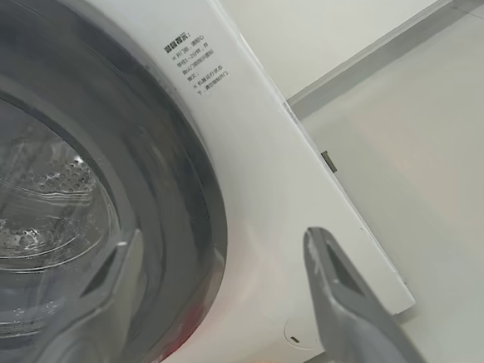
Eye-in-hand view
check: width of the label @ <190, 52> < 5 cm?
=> Yes.
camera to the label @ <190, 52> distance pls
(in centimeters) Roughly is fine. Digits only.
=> 31
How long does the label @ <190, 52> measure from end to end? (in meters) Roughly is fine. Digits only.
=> 0.04
